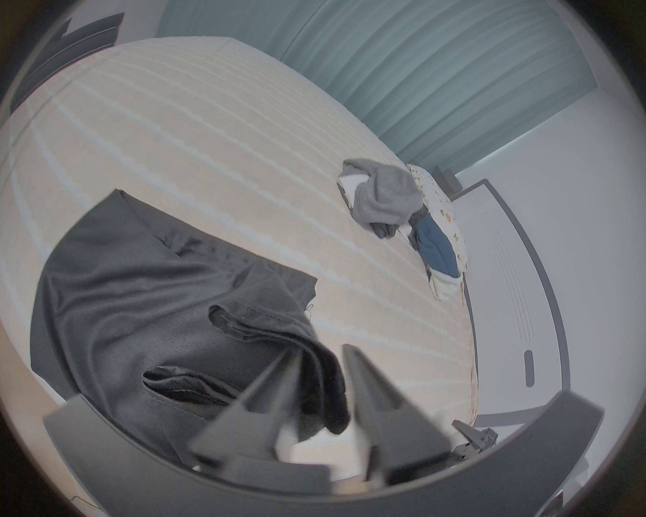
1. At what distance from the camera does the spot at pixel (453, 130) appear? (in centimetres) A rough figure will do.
98 cm
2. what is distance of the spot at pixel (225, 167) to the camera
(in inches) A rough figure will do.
9 in
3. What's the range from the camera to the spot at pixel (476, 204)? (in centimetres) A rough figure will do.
93 cm
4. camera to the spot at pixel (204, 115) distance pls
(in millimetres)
233 mm
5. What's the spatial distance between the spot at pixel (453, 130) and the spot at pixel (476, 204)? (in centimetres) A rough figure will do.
66 cm
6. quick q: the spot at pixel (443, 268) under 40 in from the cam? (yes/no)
yes
